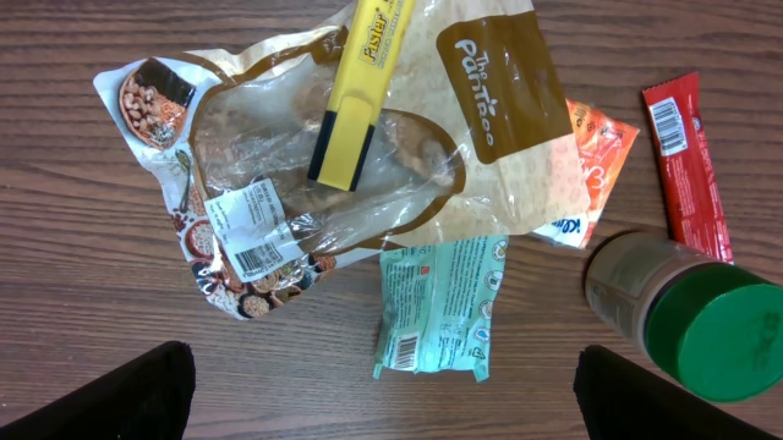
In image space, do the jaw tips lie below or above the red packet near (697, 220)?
below
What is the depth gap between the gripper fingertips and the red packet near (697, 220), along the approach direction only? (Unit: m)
0.155m
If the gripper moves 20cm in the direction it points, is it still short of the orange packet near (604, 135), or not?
no
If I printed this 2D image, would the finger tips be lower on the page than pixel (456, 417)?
no
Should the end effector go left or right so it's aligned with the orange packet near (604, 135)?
right
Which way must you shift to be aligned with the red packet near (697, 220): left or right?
right
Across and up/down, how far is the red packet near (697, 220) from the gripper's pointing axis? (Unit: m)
right by 0.195m, down by 0.033m
